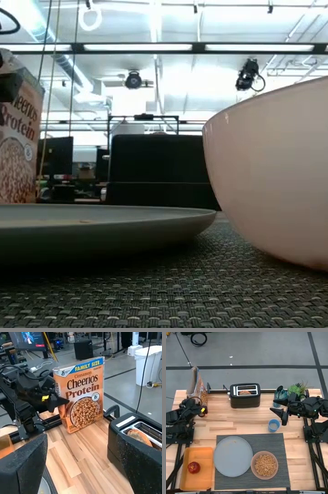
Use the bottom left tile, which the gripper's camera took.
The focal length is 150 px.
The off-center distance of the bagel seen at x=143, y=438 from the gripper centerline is 7.3 inches to the right.
